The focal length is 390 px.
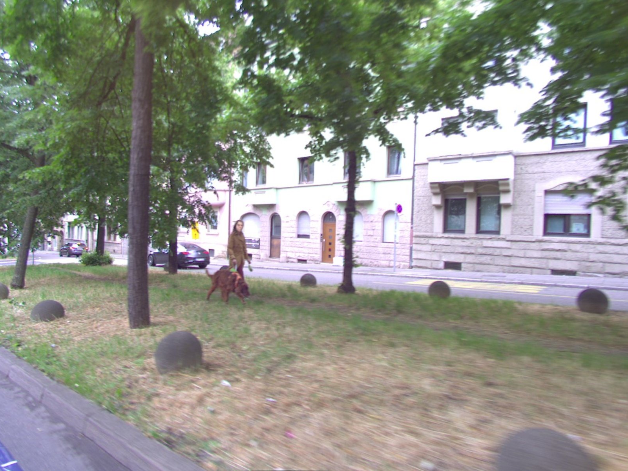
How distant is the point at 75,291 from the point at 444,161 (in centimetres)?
1455

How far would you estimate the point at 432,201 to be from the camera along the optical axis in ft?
58.8

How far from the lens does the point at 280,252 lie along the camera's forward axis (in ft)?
80.8

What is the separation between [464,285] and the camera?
44.2ft

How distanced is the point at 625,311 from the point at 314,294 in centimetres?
565

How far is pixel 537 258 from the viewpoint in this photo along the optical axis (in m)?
15.9

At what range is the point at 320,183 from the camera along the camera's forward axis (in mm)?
22434

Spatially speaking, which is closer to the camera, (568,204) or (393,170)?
(568,204)

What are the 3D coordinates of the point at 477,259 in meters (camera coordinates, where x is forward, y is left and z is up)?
(17.13, -6.92, -0.98)

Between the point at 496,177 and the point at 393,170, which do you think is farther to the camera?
the point at 393,170

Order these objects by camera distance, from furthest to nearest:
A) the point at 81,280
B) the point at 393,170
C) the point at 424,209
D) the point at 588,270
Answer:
the point at 393,170
the point at 424,209
the point at 588,270
the point at 81,280

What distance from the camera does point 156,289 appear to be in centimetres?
965

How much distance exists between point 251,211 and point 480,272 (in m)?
15.1

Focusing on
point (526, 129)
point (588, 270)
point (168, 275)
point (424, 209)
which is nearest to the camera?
point (526, 129)

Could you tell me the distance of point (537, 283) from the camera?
1374 cm

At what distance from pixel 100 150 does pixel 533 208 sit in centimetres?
1533

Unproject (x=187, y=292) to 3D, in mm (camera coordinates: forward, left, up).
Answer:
(9756, 3228, -1402)

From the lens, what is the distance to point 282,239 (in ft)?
80.3

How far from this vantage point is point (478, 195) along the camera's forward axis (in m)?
17.3

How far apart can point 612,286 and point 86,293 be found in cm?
1489

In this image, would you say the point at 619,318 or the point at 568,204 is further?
the point at 568,204

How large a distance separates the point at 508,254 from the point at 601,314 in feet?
32.8

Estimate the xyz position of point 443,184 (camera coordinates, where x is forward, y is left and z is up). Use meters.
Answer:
(17.92, -5.75, 2.23)
